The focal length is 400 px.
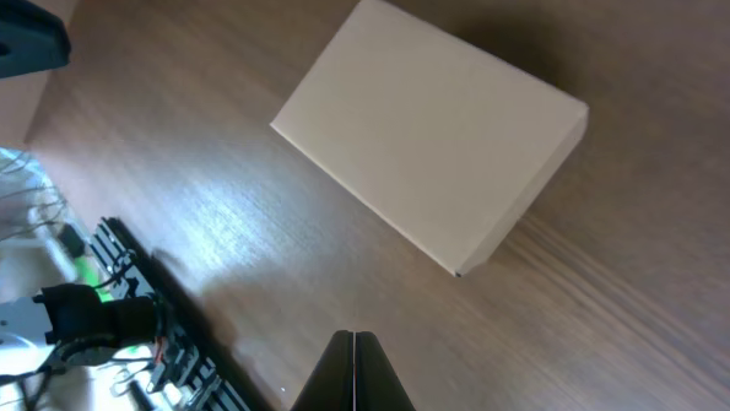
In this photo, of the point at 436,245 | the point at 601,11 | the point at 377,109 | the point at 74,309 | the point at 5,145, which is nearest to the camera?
the point at 436,245

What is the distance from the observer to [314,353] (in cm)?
44.6

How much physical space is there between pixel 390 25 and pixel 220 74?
0.32m

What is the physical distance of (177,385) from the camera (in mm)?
504

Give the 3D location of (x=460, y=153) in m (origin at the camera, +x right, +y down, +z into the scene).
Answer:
(0.068, -0.037, 0.284)

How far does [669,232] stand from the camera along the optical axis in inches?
12.22

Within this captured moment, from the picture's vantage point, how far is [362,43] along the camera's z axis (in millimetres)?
326

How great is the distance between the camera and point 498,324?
1.186ft

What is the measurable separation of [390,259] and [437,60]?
0.20 meters

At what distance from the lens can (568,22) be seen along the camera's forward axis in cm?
35.2

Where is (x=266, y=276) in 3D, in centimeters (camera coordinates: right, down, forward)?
(-12.0, 8.7, 48.4)

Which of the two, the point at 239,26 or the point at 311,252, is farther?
the point at 239,26

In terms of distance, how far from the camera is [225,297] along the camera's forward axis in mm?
512

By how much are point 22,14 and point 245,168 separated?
0.39 m

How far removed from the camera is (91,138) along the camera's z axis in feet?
2.23

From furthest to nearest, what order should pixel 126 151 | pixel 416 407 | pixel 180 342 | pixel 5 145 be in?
pixel 5 145 > pixel 126 151 > pixel 180 342 > pixel 416 407

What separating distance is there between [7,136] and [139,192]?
1.396 feet

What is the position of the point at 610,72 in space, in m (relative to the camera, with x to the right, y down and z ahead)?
(0.205, -0.111, 0.335)

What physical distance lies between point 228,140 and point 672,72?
1.559 feet

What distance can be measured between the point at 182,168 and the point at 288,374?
323 millimetres

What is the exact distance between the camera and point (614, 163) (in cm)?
33.0

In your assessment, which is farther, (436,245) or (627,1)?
(627,1)

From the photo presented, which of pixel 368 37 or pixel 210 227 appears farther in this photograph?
pixel 210 227
